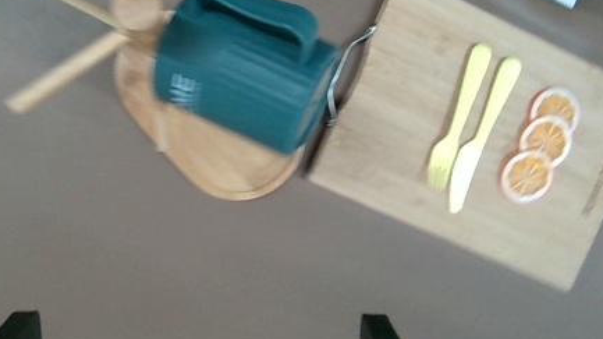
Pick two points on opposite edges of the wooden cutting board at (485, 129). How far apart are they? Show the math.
True size ≈ 23.3 cm
Edges: (437, 235), (528, 35)
Size in the image = √((528 - 437)² + (235 - 35)²) = 220 px
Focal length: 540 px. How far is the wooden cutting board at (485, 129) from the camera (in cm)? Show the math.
Depth = focal length · true size / size in the image = 540 · 23.3 / 220 = 57.2 cm
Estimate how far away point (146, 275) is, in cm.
57.1
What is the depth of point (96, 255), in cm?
56.4
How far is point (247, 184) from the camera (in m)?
0.564
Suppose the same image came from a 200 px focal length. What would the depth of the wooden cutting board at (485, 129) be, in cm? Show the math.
Depth = focal length · true size / size in the image = 200 · 23.3 / 220 = 21.2 cm
